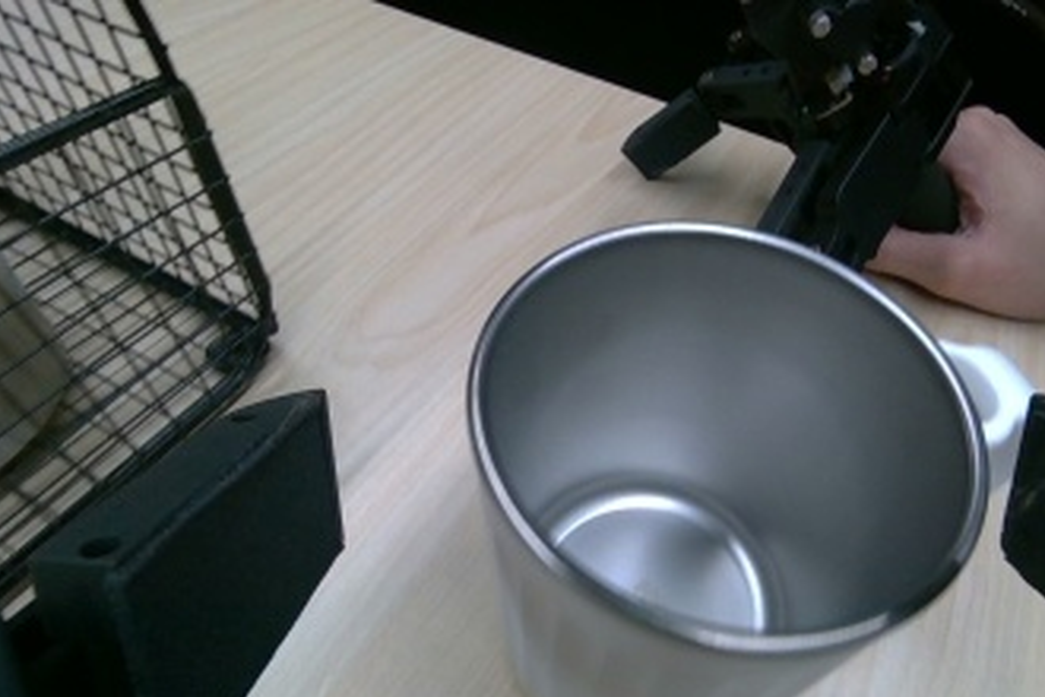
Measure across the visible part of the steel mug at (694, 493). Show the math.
Real size ≈ 7.6 cm
Edge pixels: (472, 365), (908, 617)
Size in the image = √((908 - 472)² + (617 - 365)²) = 504 px
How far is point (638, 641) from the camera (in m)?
0.10
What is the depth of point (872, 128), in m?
0.21
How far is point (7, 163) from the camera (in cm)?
13.7
